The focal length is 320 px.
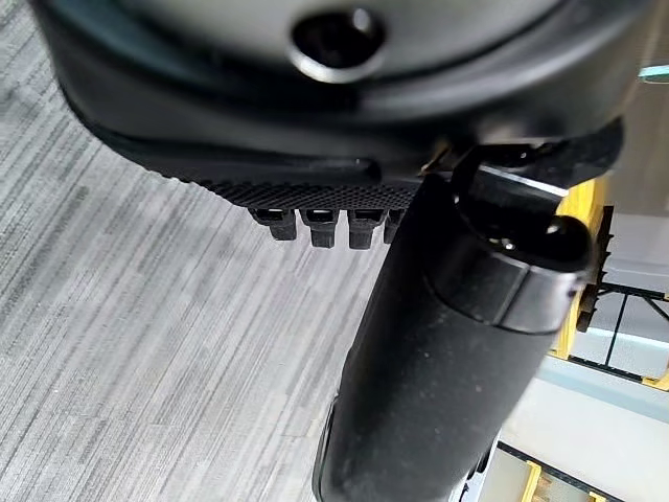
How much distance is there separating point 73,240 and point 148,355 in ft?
0.828

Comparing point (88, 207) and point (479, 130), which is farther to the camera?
point (88, 207)

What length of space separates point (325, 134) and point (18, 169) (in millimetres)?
613

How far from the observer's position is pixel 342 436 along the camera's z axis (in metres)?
0.089

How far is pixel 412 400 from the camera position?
72 millimetres

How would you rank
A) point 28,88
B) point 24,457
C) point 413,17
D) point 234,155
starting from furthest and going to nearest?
point 24,457
point 28,88
point 234,155
point 413,17

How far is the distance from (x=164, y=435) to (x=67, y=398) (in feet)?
0.721

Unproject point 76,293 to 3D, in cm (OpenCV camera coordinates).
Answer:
(-44.6, 4.8, 52.2)

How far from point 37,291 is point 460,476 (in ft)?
2.120

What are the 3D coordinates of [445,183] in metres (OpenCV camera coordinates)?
(0.018, -0.015, 0.061)

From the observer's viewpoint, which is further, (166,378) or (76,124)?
(166,378)

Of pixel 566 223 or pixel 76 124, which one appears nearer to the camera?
pixel 566 223

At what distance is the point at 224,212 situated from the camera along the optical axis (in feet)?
2.200

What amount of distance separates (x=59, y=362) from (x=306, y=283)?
0.527 meters

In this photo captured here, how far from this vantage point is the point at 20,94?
427 mm

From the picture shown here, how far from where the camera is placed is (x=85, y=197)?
502 millimetres

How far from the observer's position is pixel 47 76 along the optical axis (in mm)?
443

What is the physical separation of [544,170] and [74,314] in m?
0.683

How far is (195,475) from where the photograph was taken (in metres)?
0.772

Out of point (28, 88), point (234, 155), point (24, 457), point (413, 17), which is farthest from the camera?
point (24, 457)

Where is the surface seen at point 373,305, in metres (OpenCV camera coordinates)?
(0.006, 0.010, 0.077)

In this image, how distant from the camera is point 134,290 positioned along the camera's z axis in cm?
58.1

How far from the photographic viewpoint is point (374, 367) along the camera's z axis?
7.6cm
